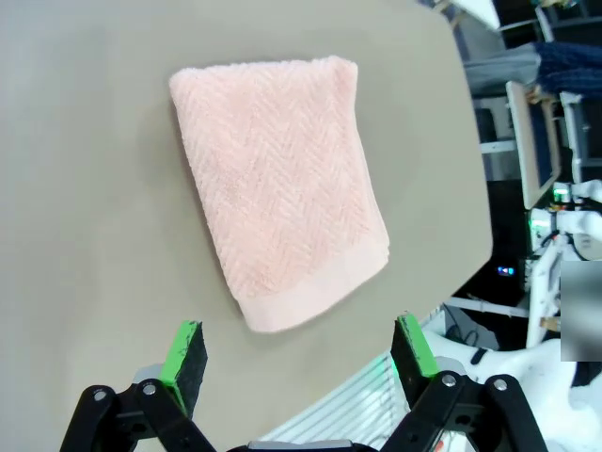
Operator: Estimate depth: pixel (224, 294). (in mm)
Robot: 335
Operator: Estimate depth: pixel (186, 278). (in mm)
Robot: 310
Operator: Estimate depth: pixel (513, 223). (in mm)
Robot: 1495
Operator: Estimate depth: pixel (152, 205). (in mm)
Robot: 290
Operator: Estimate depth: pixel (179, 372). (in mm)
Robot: 105
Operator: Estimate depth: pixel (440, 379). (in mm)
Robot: 95
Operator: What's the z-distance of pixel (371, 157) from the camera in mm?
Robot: 468
